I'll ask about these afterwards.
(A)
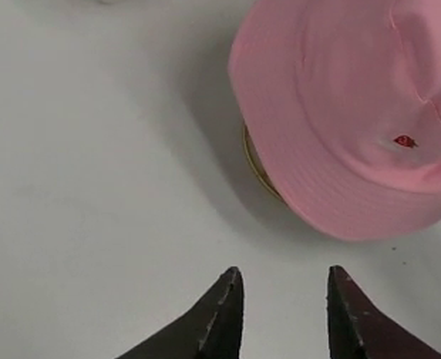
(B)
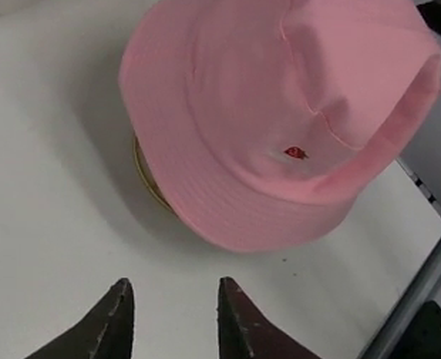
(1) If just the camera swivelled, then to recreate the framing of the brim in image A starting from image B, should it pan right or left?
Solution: left
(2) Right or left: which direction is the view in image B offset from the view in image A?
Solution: right
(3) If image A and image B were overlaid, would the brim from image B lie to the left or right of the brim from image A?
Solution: left
